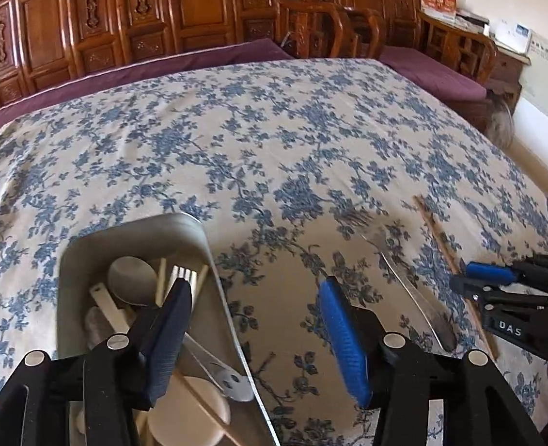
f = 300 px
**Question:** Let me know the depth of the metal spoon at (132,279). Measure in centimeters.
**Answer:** Somewhere near 23.2 cm.

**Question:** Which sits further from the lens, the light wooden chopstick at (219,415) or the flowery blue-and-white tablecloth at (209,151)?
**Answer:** the flowery blue-and-white tablecloth

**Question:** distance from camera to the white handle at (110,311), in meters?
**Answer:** 0.199 m from the camera.

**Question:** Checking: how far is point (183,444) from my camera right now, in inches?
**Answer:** The camera is 5.5 in from point (183,444).

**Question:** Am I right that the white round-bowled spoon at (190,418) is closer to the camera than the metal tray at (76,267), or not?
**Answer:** Yes

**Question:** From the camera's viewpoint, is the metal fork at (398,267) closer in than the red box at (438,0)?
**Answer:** Yes

